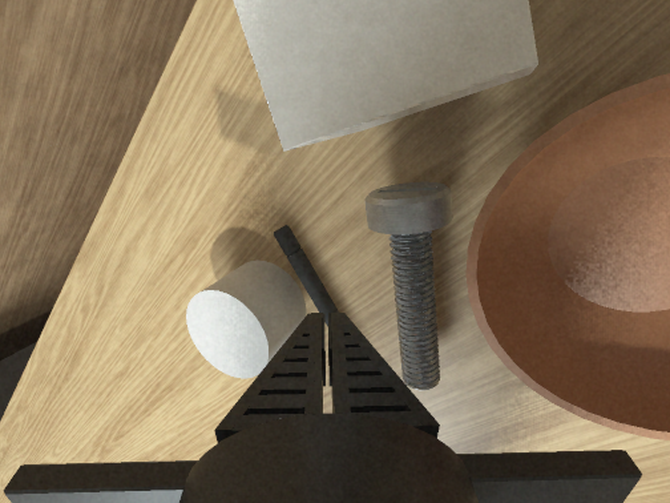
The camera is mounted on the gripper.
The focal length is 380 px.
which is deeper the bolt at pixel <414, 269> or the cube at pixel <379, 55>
bolt
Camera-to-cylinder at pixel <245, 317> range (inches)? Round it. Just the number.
6
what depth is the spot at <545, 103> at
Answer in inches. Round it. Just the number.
5
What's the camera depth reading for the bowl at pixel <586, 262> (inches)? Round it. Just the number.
5
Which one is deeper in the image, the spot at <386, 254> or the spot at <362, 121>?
spot at <386, 254>
